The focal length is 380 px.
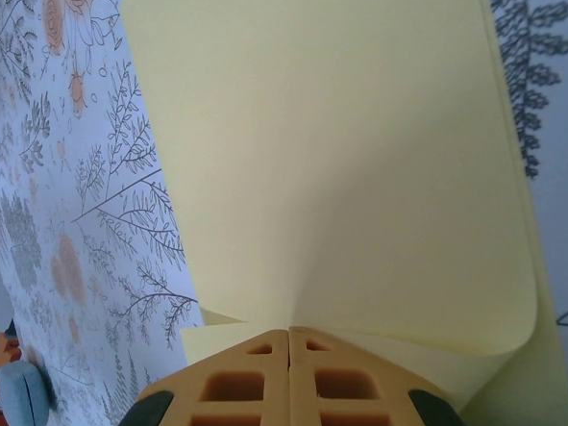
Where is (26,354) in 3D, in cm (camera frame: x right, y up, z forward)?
(-32.1, -17.6, 47.2)

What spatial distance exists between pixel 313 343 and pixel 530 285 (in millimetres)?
45

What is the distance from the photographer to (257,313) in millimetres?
104

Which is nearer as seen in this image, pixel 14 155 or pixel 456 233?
pixel 456 233

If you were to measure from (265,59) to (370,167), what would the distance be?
1.39 inches

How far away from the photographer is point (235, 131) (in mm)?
96

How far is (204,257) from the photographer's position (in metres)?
0.118

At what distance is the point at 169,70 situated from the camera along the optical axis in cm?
11.2

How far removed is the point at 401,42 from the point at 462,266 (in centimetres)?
3.8

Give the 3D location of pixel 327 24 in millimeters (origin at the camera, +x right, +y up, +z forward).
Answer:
(8, 36, 71)

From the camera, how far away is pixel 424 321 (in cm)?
7.0

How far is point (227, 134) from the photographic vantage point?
98 millimetres

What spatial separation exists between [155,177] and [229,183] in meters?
0.043

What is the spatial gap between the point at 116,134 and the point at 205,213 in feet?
0.209

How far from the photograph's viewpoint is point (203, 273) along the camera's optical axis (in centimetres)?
12.0

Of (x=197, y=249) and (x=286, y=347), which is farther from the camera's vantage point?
(x=197, y=249)

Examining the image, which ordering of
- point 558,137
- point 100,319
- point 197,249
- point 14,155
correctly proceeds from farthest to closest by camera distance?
point 14,155, point 100,319, point 197,249, point 558,137

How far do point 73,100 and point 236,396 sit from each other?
0.162 m

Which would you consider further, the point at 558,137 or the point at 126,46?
the point at 126,46

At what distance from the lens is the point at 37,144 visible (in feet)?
0.784

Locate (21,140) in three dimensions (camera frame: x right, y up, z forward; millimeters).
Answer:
(-187, 51, 269)

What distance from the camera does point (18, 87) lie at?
0.245 m

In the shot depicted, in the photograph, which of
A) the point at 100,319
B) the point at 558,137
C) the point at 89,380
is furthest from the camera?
the point at 89,380
